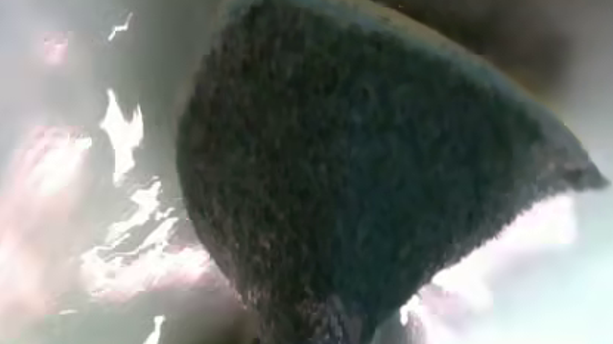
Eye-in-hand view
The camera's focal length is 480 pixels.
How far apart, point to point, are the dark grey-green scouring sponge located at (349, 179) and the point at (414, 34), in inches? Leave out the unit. 1.0
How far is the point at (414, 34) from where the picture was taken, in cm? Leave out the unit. 7.6
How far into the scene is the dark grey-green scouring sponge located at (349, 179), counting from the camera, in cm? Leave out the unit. 7.6
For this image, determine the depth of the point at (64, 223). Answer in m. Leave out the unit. 0.095
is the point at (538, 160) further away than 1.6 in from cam Yes.
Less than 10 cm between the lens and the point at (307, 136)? Yes.
